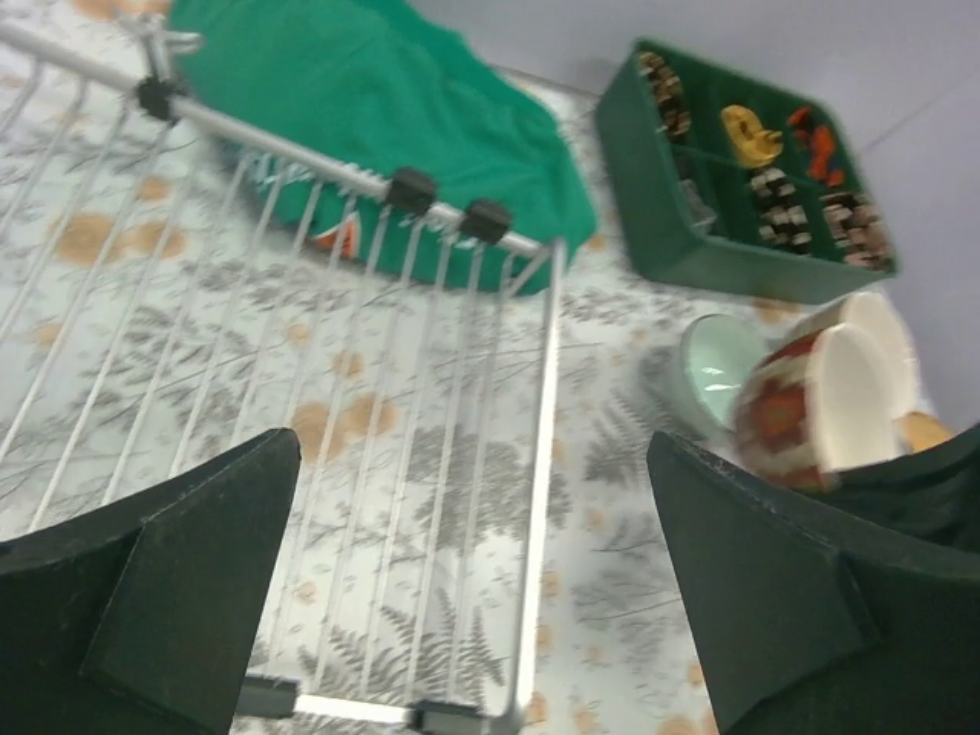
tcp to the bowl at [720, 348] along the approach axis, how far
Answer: Around 26.9 centimeters to go.
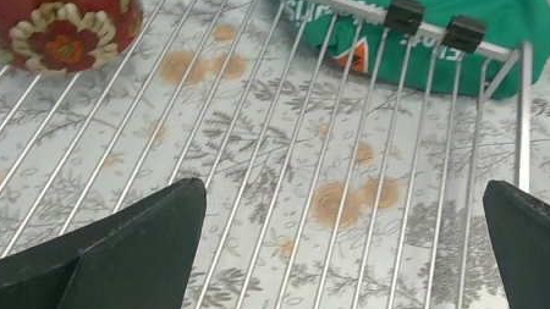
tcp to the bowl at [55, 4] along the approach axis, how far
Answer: Around 18.0 centimeters to go.
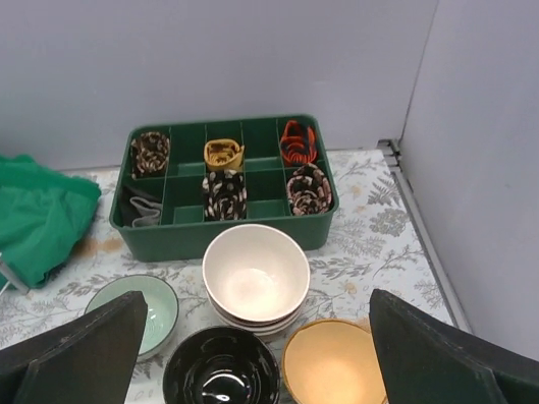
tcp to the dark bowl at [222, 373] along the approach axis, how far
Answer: Around 9.2 centimeters to go.
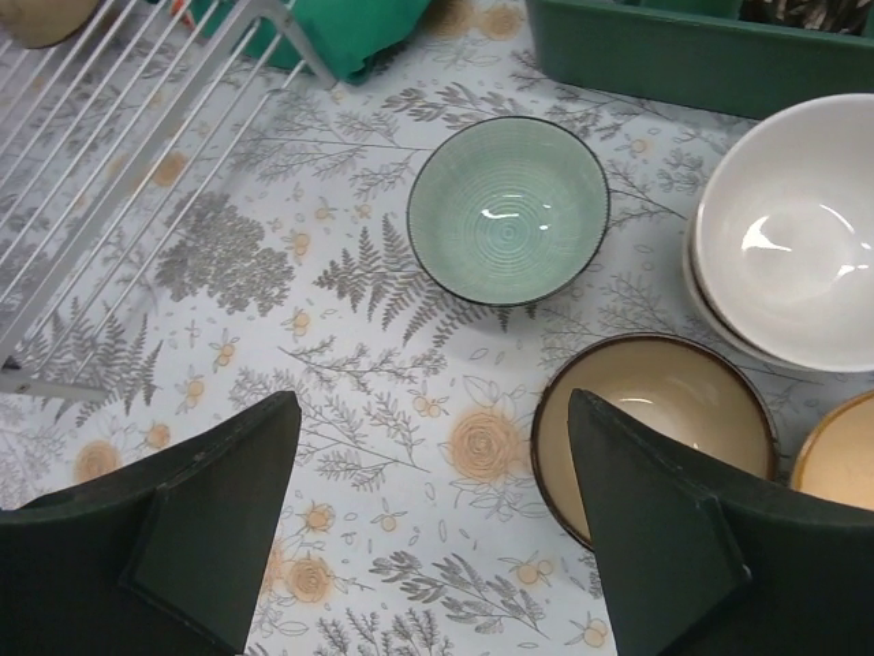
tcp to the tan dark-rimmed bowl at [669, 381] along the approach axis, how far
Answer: Around 8.2 centimeters to go.
